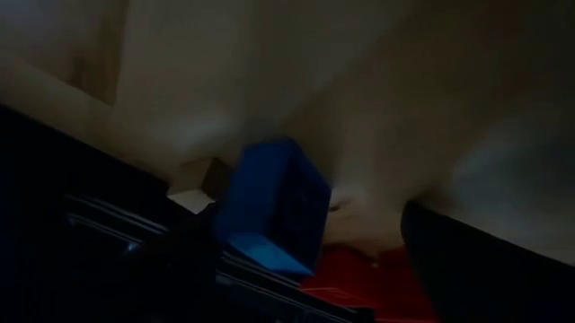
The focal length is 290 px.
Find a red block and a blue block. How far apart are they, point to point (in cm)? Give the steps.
Red block: pixel (359, 280), depth ≈ 13.5 cm
Blue block: pixel (273, 208), depth ≈ 7.8 cm
Gap in the image plane ≈ 5.6 cm
Depth gap = 13.5 - 7.8 = 5.7 cm
Straight-line distance = sqrt(gap in the image plane^2 + depth gap^2) = sqrt(5.6^2 + 5.7^2) = 8.0 cm
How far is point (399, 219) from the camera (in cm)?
11.5
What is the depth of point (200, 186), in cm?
10.6
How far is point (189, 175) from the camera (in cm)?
11.6
